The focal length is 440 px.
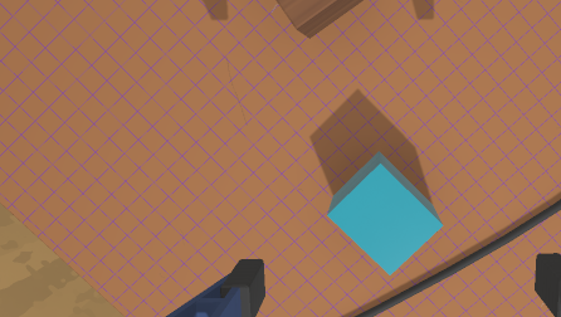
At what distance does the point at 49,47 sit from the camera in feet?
0.871

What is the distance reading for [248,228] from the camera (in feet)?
0.861

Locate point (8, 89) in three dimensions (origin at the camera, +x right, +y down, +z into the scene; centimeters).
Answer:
(-13.9, -3.7, 27.4)

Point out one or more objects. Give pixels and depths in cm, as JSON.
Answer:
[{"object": "block", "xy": [384, 213], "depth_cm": 20.9}]

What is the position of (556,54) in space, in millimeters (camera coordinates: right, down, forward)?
(148, -56, 211)

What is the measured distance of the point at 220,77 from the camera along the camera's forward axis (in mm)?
250

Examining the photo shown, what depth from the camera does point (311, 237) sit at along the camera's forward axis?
0.256 metres

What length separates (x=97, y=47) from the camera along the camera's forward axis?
0.261 meters

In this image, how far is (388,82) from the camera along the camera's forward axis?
0.762 feet

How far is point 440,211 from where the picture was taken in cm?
23.9

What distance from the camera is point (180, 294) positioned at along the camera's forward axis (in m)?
0.277
